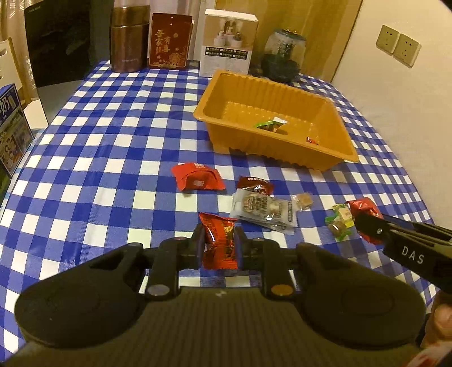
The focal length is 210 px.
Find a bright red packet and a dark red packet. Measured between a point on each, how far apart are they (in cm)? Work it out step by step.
Bright red packet: at (192, 176), depth ≈ 27.2 cm
Dark red packet: at (251, 184), depth ≈ 30.0 cm
Gap across the image ≈ 8.2 cm
Depth gap = 30.0 - 27.2 = 2.8 cm
Distance = √(gap across the image² + depth gap²) = √(8.2² + 2.8²) = 8.7 cm
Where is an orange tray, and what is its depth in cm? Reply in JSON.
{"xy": [234, 102], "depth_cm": 45.7}
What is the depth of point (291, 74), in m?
0.567
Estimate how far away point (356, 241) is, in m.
0.264
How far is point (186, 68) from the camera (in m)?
0.560
